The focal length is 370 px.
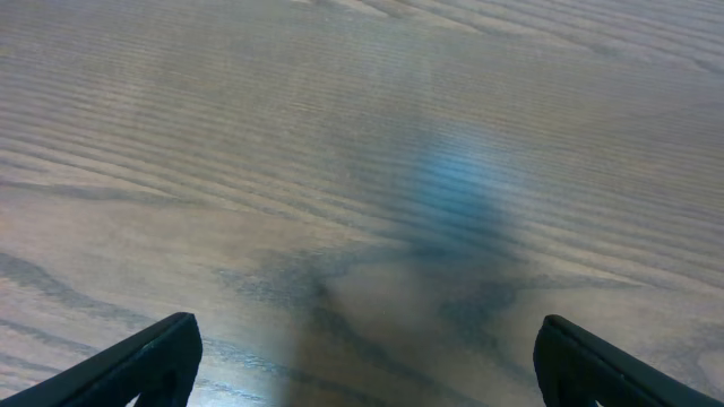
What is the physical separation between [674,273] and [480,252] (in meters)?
0.113

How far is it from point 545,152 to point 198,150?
0.221 metres

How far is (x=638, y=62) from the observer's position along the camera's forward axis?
278mm

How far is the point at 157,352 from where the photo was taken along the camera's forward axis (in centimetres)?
7.7

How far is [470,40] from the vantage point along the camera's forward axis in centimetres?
27.8

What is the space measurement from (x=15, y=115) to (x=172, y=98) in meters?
0.096

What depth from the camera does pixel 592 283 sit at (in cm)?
20.3

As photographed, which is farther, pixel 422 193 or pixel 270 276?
pixel 422 193

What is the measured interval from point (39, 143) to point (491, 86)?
296 mm

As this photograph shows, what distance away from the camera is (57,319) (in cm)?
18.2

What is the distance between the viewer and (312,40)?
270 millimetres

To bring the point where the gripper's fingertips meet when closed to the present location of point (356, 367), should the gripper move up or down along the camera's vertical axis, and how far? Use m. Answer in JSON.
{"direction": "down", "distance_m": 0.047}

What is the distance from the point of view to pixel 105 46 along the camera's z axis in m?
0.258

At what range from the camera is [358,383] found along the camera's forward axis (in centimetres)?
17.7

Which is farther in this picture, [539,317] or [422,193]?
[422,193]

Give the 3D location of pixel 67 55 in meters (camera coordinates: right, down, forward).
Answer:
(-0.207, -0.103, 0.253)

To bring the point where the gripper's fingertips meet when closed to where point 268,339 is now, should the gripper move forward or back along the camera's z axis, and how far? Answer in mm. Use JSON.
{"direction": "forward", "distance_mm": 88}

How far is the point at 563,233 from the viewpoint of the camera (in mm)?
215

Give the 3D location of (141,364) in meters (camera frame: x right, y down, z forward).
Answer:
(-0.044, 0.032, 0.072)

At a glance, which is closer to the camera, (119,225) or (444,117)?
(119,225)

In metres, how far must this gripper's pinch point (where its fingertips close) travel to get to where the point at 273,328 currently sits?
0.105

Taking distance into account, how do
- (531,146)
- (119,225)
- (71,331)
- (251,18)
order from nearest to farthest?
1. (71,331)
2. (119,225)
3. (531,146)
4. (251,18)

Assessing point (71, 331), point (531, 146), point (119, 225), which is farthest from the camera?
point (531, 146)

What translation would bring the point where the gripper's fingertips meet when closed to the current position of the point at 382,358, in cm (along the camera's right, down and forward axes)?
(1.0, 4.3, 8.7)

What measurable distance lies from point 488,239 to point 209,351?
0.160 m

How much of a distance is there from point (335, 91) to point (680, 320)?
0.243m

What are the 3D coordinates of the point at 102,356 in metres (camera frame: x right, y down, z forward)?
(-0.049, 0.029, 0.068)
